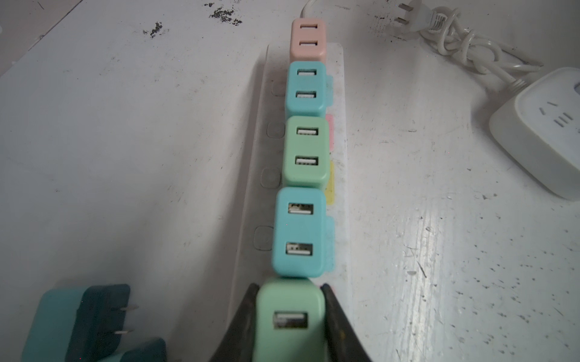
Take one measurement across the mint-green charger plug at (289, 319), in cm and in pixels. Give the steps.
Physical size ~ 2.4 cm
Opposite edges: (256, 319), (324, 319)
Size in pixels = 324 - 256 = 68 px
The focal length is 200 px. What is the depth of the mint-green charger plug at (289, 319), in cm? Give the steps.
Distance = focal length * physical size / size in pixels = 200 * 2.4 / 68 = 7.1 cm
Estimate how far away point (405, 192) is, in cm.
18.1
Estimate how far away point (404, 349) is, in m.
0.141
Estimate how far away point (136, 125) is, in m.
0.216
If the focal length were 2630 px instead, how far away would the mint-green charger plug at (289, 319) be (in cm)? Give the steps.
Distance = focal length * physical size / size in pixels = 2630 * 2.4 / 68 = 92.8 cm
